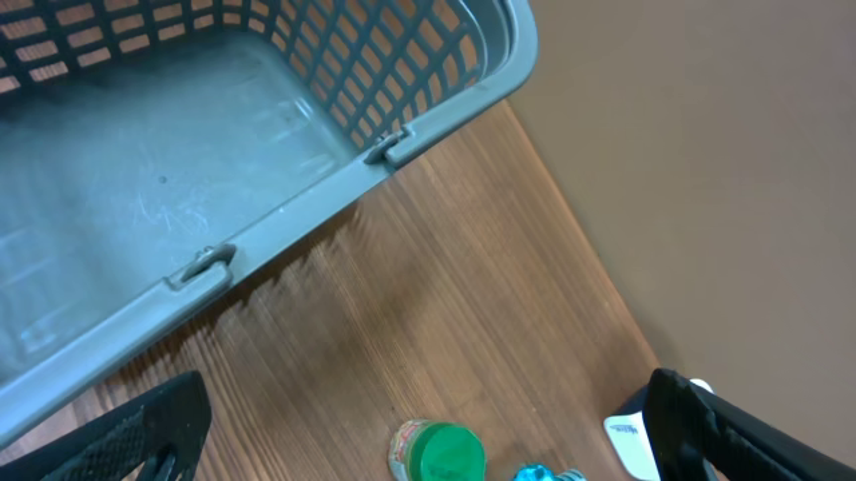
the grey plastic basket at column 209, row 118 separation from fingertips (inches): 17.1
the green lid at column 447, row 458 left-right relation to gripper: right
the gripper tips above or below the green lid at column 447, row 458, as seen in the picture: above
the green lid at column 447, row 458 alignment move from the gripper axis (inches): right by 0.7 / down by 10.6
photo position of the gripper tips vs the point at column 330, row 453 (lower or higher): higher
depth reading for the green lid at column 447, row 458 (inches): 15.0
